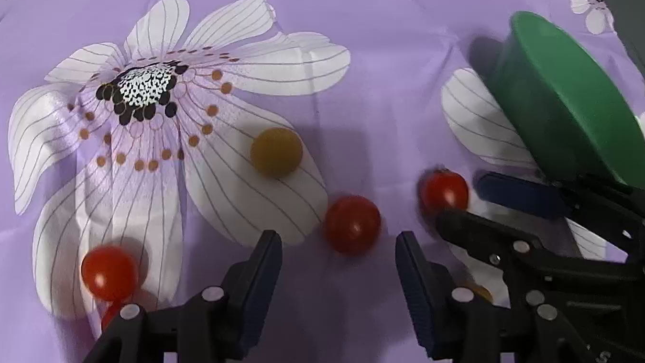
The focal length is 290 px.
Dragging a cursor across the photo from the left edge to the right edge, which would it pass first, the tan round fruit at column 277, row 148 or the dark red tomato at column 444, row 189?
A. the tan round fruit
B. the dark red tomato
A
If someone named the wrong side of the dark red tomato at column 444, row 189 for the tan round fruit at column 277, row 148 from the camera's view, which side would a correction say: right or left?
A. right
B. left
B
